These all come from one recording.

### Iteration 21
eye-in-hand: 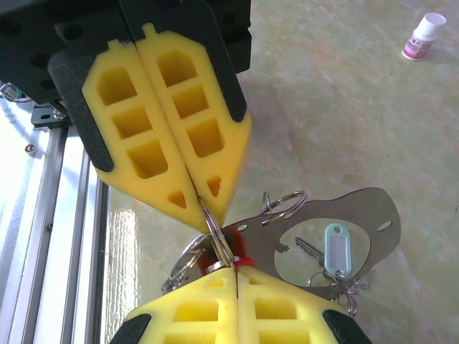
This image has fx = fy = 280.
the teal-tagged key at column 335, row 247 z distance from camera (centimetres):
25
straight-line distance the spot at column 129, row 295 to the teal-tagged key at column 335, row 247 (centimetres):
18
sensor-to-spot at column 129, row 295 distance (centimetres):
23

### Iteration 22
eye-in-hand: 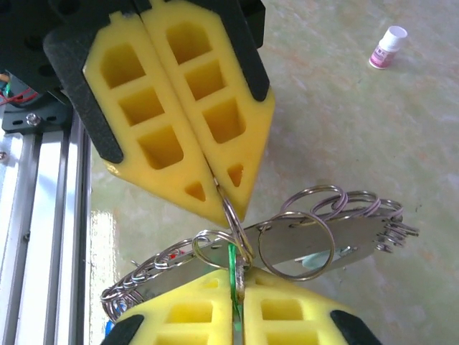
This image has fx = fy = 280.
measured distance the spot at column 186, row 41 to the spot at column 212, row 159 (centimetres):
3

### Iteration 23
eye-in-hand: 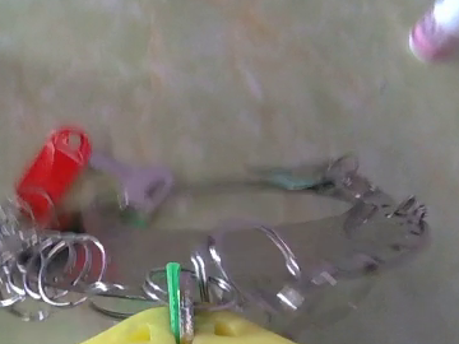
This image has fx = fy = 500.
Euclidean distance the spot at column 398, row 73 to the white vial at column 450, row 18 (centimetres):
4
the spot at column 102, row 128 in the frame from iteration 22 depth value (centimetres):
7
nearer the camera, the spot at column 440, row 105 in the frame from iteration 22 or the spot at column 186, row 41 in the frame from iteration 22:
spot at column 186, row 41 in the frame from iteration 22
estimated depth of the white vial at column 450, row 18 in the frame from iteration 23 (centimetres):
31
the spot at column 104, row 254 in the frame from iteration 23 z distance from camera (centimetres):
24
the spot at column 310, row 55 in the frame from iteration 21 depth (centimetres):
38
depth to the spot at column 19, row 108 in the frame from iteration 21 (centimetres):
33
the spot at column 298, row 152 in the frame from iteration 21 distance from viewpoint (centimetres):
30
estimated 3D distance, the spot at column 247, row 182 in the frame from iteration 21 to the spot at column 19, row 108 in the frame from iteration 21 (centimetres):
29
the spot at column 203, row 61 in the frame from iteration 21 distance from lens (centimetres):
9
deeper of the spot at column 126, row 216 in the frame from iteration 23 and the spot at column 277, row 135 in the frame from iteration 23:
spot at column 277, row 135 in the frame from iteration 23
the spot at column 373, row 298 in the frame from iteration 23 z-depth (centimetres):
26
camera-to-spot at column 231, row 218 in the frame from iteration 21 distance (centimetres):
26
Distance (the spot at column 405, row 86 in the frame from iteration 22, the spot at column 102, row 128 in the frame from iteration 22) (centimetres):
44
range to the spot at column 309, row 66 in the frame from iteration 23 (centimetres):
32
